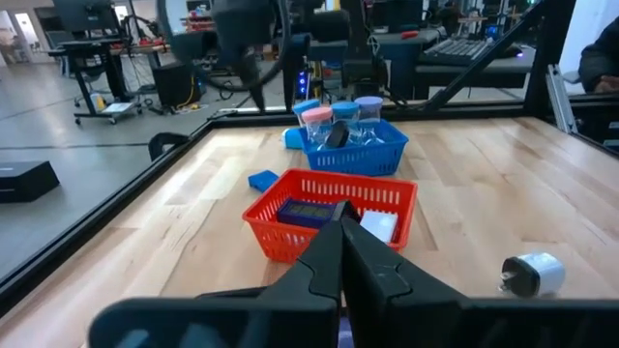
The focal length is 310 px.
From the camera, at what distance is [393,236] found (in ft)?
1.010

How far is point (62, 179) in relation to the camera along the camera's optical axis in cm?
248.1

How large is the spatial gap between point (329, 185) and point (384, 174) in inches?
5.25

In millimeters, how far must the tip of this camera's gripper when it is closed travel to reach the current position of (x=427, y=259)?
237

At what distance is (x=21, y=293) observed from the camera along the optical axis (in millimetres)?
300

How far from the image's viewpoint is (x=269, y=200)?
0.342 metres

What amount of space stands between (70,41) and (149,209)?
13.679 ft

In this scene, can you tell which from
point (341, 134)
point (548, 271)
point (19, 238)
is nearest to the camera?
point (548, 271)

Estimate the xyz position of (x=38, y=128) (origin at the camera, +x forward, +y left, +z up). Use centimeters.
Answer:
(375.3, 332.4, 59.1)

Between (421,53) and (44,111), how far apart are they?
5.386 m

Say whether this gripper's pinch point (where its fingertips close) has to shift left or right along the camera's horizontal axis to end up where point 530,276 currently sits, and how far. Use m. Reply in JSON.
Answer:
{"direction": "right", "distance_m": 0.168}

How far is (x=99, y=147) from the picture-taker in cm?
309.9

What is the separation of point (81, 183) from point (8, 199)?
1.422 ft

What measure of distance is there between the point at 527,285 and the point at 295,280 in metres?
0.273

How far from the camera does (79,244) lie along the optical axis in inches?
14.29

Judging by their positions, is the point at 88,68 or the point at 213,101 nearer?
the point at 88,68

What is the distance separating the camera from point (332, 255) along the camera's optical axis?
75mm

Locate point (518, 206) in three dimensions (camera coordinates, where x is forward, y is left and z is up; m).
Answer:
(0.382, -0.254, -0.036)

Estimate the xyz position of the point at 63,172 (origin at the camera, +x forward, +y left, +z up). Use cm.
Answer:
(259.6, 208.8, 3.5)

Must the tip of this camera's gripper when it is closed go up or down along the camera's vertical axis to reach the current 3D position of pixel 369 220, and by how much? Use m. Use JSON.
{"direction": "down", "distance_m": 0.026}

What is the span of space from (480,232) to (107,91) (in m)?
4.928

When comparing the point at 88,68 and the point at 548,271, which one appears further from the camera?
the point at 88,68

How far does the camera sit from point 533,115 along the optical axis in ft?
2.190

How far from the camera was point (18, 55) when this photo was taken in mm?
4652

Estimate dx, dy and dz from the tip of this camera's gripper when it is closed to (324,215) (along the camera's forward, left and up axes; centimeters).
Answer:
(22.6, -0.3, -2.2)

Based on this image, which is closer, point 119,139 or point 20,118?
point 119,139

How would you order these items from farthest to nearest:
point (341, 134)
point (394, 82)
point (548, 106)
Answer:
point (394, 82) > point (548, 106) > point (341, 134)
